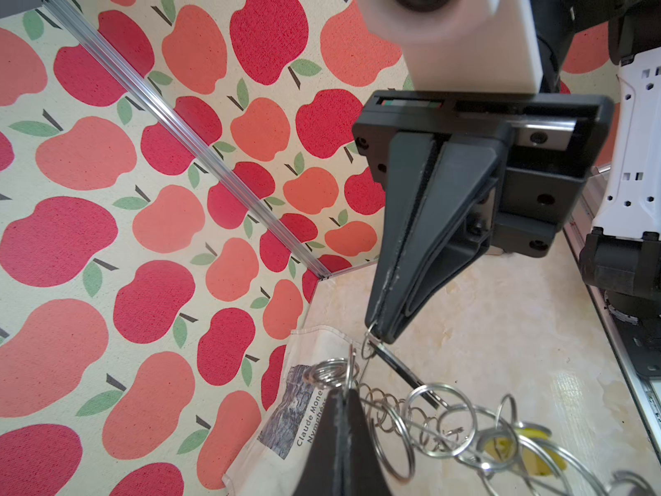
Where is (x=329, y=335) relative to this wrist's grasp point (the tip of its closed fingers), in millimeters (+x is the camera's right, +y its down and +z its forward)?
(-6, 147, 574)

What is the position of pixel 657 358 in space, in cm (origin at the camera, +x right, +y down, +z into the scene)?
(41.9, 13.2, 34.0)

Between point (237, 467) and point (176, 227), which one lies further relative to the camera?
point (176, 227)

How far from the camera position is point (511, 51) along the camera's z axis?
92 millimetres

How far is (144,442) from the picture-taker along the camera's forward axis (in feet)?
1.90

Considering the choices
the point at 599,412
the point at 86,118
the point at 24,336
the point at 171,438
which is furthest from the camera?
the point at 86,118

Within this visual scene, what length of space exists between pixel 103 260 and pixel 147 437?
0.35 meters

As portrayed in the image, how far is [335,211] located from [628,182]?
0.65m

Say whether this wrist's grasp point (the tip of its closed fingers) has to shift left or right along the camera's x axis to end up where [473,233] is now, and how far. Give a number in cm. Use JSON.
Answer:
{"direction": "right", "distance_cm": 6.6}

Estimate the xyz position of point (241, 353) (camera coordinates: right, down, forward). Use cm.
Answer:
(-24.0, 26.9, 77.5)

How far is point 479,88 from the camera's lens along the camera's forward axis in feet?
0.37

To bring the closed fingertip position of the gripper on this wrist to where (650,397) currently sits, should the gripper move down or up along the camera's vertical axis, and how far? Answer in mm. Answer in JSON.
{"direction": "down", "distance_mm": 124}

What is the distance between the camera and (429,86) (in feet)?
0.40

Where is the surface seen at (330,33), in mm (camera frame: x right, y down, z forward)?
(1, -395, 541)

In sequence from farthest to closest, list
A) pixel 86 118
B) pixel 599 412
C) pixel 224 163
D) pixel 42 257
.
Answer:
pixel 224 163
pixel 86 118
pixel 42 257
pixel 599 412

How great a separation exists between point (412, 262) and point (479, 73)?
74 millimetres

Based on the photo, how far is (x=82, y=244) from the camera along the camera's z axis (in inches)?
23.61

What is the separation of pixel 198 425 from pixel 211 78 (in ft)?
2.51

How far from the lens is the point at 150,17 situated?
625 mm

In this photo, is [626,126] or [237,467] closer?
[626,126]

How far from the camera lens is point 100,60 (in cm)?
69.9

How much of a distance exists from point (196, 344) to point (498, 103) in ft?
2.50

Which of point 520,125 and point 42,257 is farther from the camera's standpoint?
point 42,257

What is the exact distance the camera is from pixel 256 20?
1.855ft

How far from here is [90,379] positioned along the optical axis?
54.9cm

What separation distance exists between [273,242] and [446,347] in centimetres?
62.7

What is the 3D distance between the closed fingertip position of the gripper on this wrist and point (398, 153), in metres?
0.09
